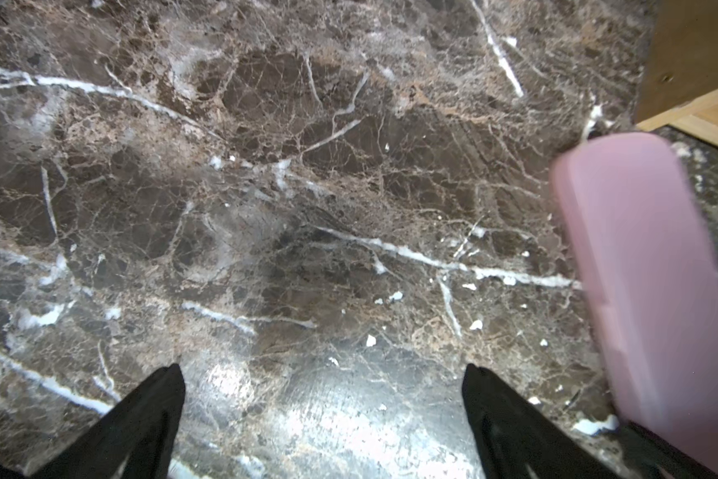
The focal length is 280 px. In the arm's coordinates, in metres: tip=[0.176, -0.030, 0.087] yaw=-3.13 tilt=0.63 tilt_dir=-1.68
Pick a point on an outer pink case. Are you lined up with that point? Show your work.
Outer pink case: at (647, 261)
Spot straight below the gripper: (317, 330)
Error right in the image ≈ 0.220 m
Error up in the image ≈ 0.038 m
Image right, in the arm's axes = (cos(yaw), sin(yaw)) = (cos(-3.13), sin(-3.13)) = (-1.000, -0.012)
Image up, in the arm's axes = (-sin(yaw), cos(yaw)) = (0.012, -1.000)
Move = error right · image right + error up · image up = 0.220 · (-1.000, -0.012) + 0.038 · (0.012, -1.000) = (-0.220, -0.041) m
Goal = tip + move = (0.176, -0.030) + (-0.220, -0.041) = (-0.044, -0.071) m
Distance to move = √((-0.220)² + (-0.041)²) = 0.224 m
Lined up (within 0.02 m)? 0.224 ≥ 0.02, so no
